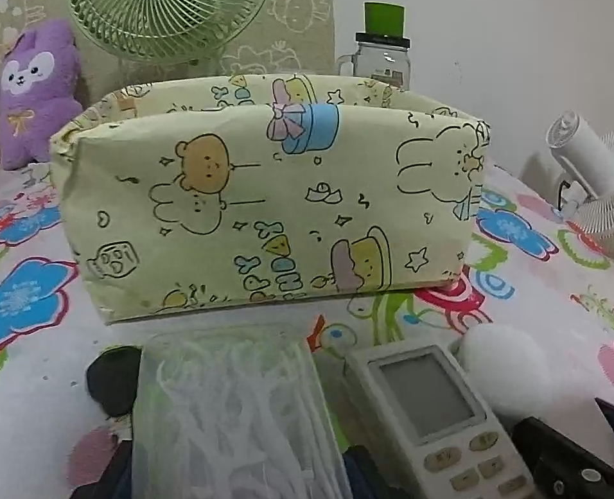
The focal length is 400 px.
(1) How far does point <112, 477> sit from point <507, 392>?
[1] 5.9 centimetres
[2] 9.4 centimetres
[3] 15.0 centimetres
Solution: [3] 15.0 centimetres
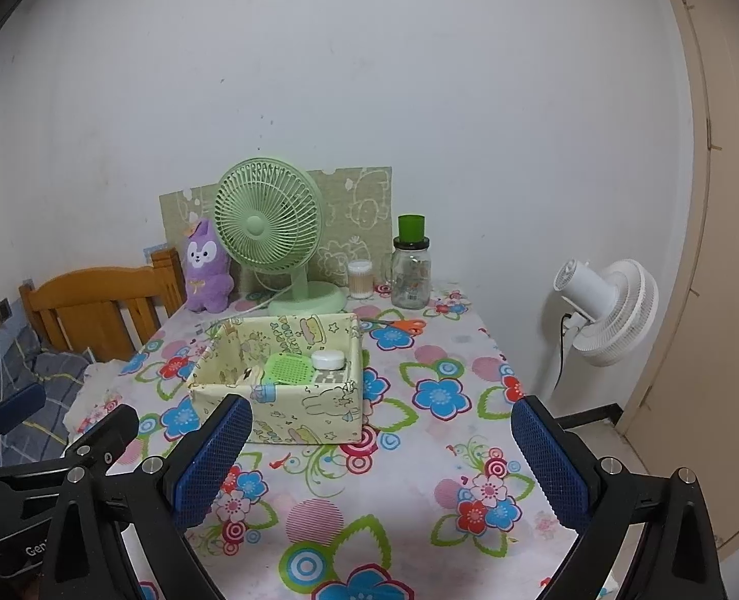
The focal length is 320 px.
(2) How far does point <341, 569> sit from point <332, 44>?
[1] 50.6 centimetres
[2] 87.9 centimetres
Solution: [2] 87.9 centimetres
